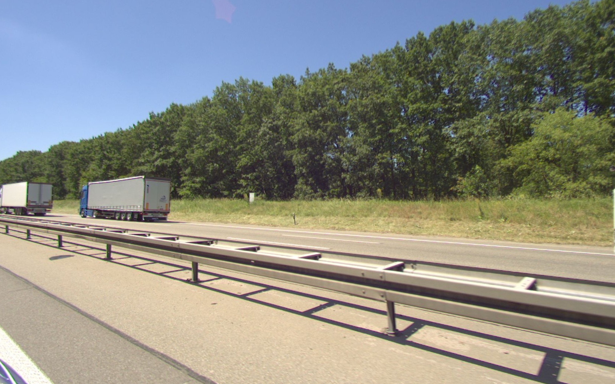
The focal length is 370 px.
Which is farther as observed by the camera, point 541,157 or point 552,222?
point 541,157

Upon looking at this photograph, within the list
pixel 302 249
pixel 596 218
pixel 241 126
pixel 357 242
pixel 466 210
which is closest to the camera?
pixel 302 249

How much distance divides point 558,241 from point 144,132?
7375cm

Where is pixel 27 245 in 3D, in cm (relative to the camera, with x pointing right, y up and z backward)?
(-976, -180, -1291)

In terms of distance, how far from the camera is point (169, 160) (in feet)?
232

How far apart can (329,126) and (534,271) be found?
1507 inches

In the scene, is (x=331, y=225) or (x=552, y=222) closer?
(x=552, y=222)

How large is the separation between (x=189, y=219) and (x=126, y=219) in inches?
306

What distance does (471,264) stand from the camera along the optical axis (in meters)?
10.2

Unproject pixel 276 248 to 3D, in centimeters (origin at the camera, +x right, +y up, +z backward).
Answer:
(-111, -196, -1320)

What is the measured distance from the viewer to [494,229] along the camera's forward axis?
21.6 m

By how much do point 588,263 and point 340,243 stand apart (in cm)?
887

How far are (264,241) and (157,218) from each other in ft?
62.2

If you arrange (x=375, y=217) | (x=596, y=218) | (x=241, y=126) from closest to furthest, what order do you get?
(x=596, y=218), (x=375, y=217), (x=241, y=126)

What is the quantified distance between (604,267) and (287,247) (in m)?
9.50

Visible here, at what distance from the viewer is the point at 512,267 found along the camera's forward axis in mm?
9633

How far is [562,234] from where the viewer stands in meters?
19.3

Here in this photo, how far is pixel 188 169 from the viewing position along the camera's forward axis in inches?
2759

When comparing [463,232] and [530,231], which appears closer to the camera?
[530,231]

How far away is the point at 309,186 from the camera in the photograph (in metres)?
51.0

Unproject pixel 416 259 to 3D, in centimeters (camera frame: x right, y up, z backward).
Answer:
(318, -192, -1086)

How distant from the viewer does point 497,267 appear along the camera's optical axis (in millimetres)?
9631

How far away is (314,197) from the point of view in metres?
46.8
